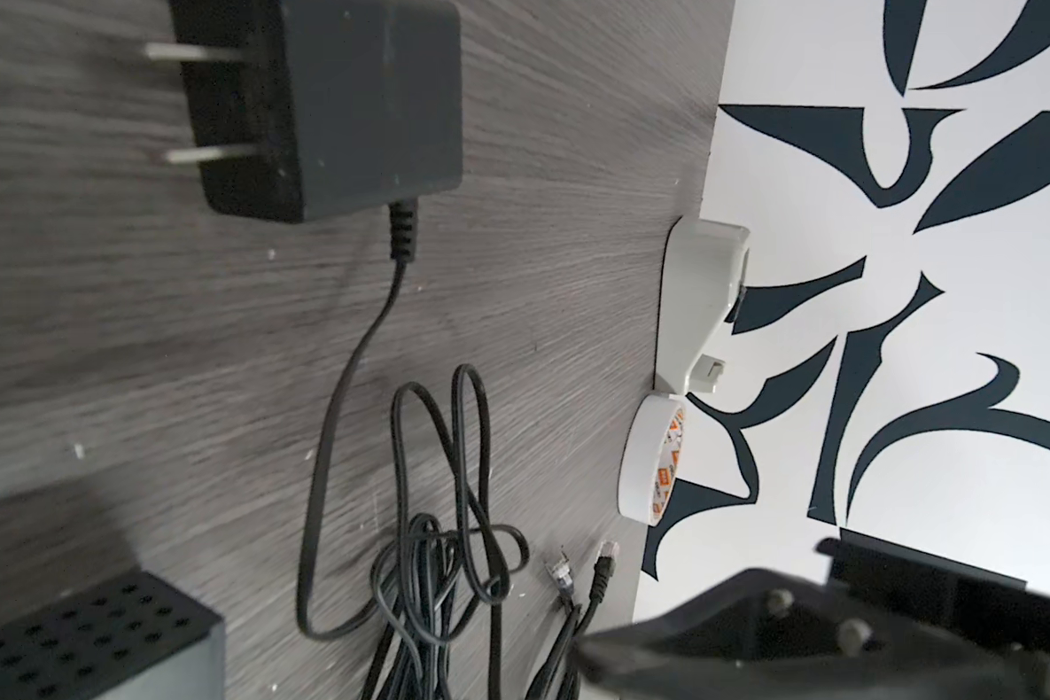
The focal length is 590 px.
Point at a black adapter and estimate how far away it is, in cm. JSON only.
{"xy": [320, 64], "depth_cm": 9.4}
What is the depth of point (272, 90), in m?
0.092
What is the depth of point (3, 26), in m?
0.079
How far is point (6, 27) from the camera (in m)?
0.080
